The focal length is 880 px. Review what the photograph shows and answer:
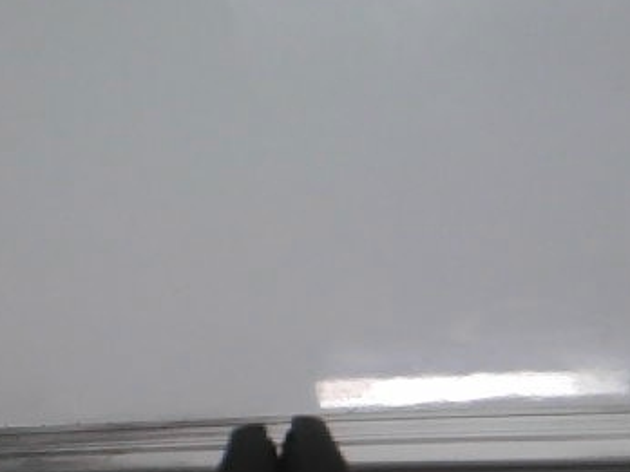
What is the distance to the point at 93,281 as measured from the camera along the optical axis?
32.4 centimetres

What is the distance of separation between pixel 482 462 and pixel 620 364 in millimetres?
58

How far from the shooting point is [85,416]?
0.322 m

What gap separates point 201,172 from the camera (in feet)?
1.049

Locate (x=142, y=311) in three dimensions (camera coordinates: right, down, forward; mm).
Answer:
(-63, 28, 321)

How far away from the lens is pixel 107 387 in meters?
0.321

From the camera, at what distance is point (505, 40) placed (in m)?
0.309

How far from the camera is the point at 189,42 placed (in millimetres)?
319

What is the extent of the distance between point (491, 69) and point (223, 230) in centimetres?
10.9

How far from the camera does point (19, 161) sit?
1.077 feet

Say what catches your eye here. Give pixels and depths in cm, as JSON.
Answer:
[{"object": "ledge", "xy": [603, 433], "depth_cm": 29.9}]

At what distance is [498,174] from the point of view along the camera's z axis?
12.20 inches

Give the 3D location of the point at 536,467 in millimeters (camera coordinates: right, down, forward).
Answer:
(73, 77, 296)

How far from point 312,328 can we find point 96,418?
8.6 centimetres

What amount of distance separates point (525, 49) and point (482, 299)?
87mm
